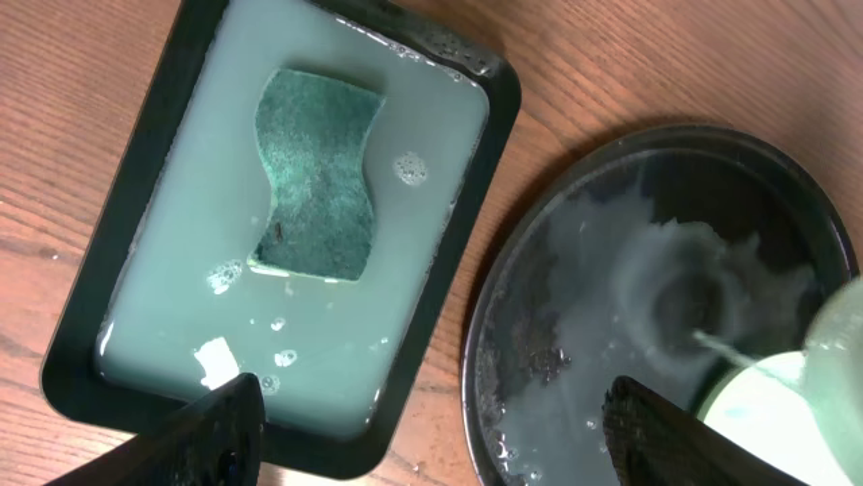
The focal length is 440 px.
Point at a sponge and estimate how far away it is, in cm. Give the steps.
Location: (317, 176)
Endpoints: (309, 273), (319, 76)
Size in the image = √((319 − 309)² + (273 − 76)²) = 197 px
Actual size ≈ 11.2 cm
Depth = focal length × actual size / size in the image = 440 × 11.2 / 197 = 25.0 cm
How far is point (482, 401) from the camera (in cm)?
31.6
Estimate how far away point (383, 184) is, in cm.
28.2
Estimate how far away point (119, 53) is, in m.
0.244
